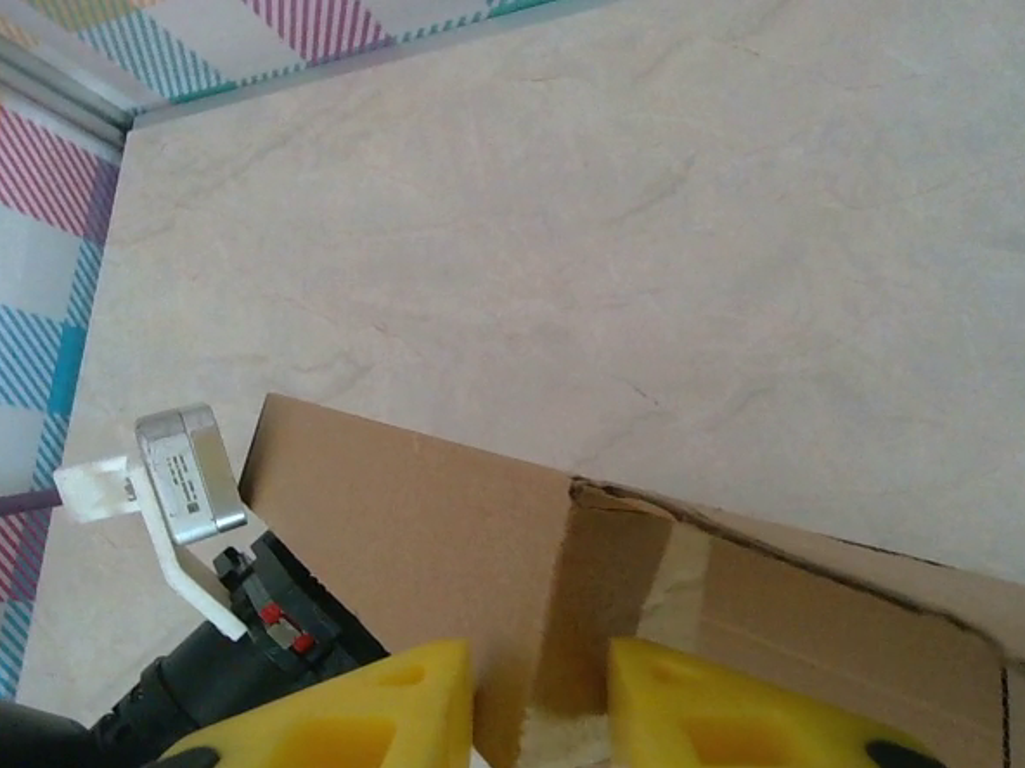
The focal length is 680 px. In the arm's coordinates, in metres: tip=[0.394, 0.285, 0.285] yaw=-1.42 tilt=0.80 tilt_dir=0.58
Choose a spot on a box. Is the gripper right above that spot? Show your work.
Box: at (440, 537)
Going straight down, the gripper lands at: (537, 673)
Error right in the image: about -0.020 m
Error up in the image: about 0.020 m
Image right, in the arm's axes = (cos(yaw), sin(yaw)) = (cos(-1.42), sin(-1.42)) = (0.150, -0.989)
Image up, in the arm's axes = (-sin(yaw), cos(yaw)) = (0.989, 0.150)
Move = error right * image right + error up * image up = -0.020 * (0.150, -0.989) + 0.020 * (0.989, 0.150) = (0.017, 0.023) m
Target = tip + move = (0.394, 0.285) + (0.017, 0.023) = (0.411, 0.308) m
Length of the move = sqrt(0.017^2 + 0.023^2) = 0.029 m
Lined up (within 0.02 m)? 0.029 >= 0.02, so no
